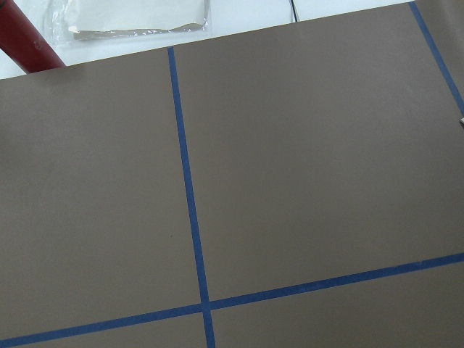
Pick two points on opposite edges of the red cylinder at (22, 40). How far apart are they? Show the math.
Physical size ≈ 6.1 cm
Edge pixels: (6, 54), (36, 30)
Size in pixels = √((36 - 6)² + (54 - 30)²) = 38 px
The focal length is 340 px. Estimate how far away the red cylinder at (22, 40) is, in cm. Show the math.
Depth = focal length · physical size / size in pixels = 340 · 6.1 / 38 = 54.6 cm
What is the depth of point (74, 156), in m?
0.494
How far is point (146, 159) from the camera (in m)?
0.485
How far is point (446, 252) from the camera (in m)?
0.416
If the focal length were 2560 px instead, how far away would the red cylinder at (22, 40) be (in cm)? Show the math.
Depth = focal length · physical size / size in pixels = 2560 · 6.1 / 38 = 410.9 cm
